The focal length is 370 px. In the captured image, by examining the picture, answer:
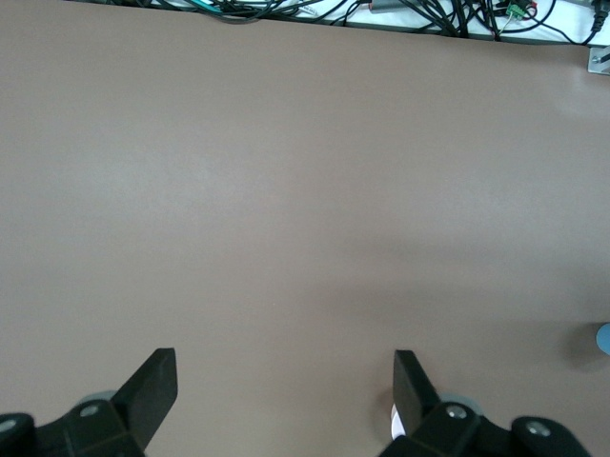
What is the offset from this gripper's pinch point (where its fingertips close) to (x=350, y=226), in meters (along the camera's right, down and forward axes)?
(0.082, -0.073, 0.464)

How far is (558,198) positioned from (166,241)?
0.677 meters

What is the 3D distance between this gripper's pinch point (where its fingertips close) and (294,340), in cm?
48.6

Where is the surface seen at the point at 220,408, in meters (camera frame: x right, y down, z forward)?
(-0.151, 0.306, 0.637)

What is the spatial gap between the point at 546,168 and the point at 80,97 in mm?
797

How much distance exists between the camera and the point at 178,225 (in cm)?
62.0

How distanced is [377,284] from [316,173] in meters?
0.215

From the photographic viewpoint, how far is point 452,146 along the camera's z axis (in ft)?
2.056

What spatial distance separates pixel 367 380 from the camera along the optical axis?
64.1 cm

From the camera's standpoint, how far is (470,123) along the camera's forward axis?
2.053ft

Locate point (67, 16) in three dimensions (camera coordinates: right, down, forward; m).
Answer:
(-0.393, -0.353, 0.599)

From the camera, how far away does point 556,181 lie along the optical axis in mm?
635

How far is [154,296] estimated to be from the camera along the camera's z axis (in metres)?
0.624

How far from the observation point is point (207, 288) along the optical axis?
2.054 feet

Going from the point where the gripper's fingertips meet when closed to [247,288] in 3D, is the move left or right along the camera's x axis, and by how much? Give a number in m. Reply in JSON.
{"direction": "left", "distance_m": 0.093}

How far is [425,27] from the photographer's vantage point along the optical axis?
62.1 centimetres

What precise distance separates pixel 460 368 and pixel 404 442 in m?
0.639

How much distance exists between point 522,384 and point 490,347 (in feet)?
0.299

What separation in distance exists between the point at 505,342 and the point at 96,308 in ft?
2.327

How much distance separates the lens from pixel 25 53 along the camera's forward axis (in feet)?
1.966

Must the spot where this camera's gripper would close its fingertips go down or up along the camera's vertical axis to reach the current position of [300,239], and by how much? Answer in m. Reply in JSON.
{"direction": "up", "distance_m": 0.051}

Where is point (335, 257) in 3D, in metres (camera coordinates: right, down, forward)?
(0.046, 0.042, 0.630)
